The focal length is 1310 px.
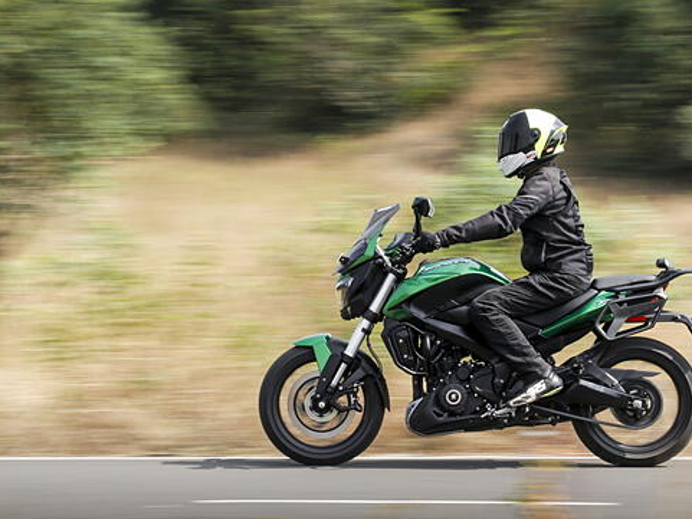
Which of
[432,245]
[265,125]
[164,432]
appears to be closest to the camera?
[432,245]

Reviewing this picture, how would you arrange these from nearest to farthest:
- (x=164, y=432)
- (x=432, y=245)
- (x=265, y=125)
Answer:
(x=432, y=245) → (x=164, y=432) → (x=265, y=125)

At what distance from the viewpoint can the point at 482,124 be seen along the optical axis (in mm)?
13730

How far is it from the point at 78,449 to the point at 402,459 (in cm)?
225

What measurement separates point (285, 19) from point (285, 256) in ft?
12.3

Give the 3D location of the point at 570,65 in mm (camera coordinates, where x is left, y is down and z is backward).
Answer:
(-2338, -2023, -13623)

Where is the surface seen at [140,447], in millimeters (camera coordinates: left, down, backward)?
(1375, 1260, -8787)

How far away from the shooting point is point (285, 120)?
49.4 feet

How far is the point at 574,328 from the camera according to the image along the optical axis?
7.66 meters

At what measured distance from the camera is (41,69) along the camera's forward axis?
1177cm

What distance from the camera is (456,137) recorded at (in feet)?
46.0

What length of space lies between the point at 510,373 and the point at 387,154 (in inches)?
260

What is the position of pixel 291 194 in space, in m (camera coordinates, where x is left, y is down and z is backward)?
(0.56, -0.66, -13.41)

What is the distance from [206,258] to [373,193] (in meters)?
1.90

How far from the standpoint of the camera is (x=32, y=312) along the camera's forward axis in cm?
1110

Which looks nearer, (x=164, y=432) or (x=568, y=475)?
(x=568, y=475)

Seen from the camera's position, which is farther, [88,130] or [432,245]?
[88,130]

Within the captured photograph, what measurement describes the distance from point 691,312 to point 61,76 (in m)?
5.88

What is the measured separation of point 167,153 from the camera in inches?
579

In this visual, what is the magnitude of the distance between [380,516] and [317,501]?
0.59m

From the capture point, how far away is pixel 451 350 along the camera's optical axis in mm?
7746

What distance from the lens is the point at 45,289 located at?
11.4 metres

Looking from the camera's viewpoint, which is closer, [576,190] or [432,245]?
[432,245]
